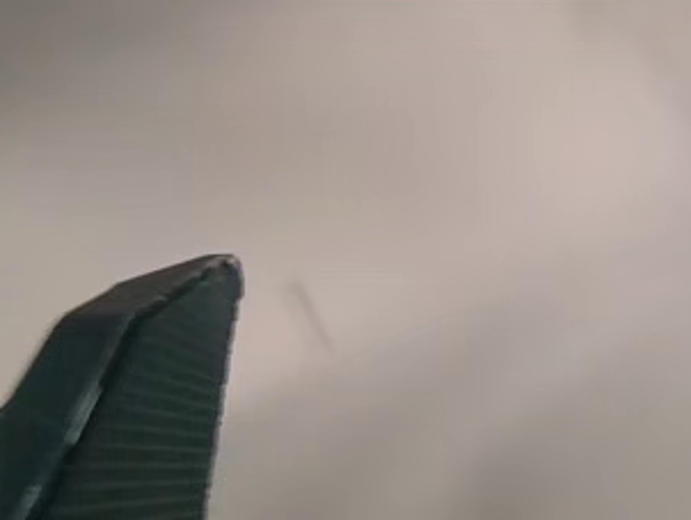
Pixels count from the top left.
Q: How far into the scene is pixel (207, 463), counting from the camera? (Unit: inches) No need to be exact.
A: 4 in
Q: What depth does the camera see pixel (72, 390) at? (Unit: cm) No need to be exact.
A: 7 cm
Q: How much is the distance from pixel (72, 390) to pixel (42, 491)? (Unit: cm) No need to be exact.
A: 1 cm
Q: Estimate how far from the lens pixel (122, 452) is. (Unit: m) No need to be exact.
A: 0.07 m
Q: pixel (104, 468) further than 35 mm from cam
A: yes
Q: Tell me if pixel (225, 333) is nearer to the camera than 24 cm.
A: yes
